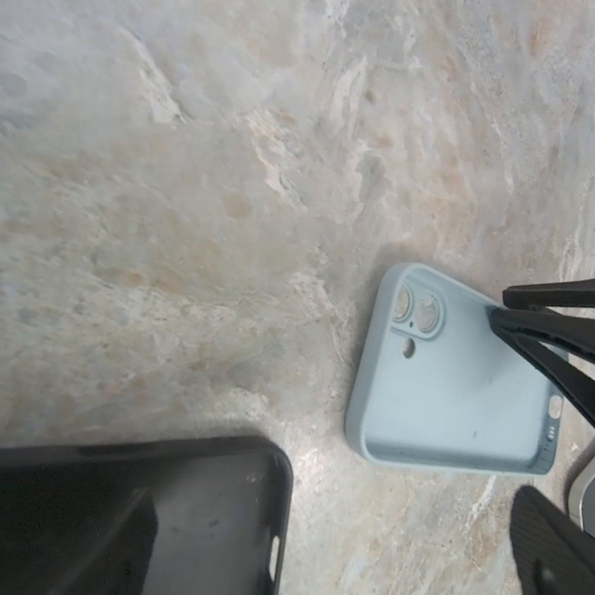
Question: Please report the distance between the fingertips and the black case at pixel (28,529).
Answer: approx. 71 mm

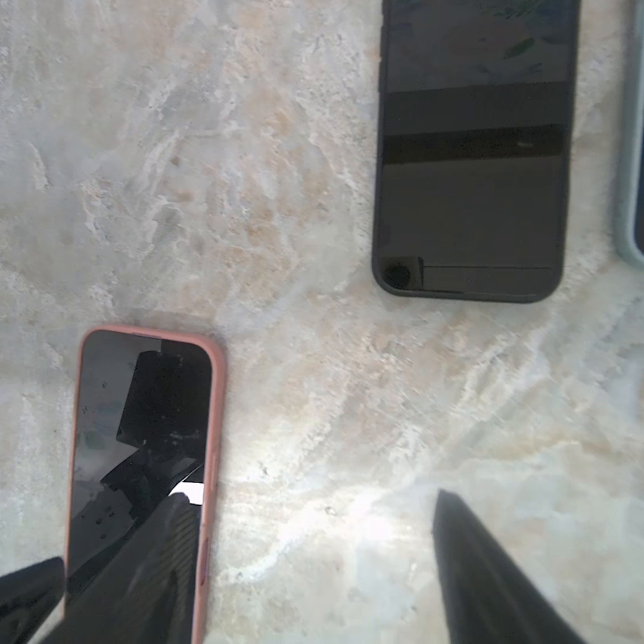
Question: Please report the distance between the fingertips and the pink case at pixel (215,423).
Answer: approx. 103 mm

